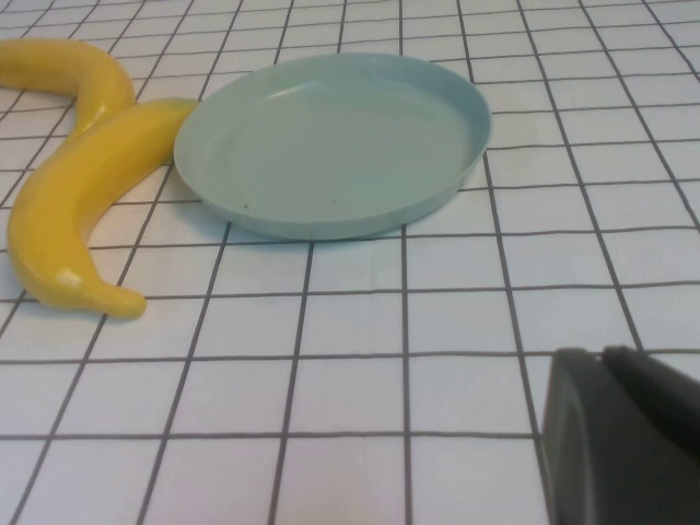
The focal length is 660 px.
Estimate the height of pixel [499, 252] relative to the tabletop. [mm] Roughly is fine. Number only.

0

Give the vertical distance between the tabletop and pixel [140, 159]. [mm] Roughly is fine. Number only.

17

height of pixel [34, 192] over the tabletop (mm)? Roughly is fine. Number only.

37

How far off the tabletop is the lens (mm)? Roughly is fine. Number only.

223

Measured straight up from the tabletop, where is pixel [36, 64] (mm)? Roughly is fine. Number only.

24

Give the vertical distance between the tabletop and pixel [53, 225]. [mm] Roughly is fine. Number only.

33

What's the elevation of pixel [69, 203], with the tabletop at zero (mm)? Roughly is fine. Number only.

31

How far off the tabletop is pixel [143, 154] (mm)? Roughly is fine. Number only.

19

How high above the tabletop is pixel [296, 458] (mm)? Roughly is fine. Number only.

0

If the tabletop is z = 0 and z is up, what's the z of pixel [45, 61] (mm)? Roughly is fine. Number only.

27

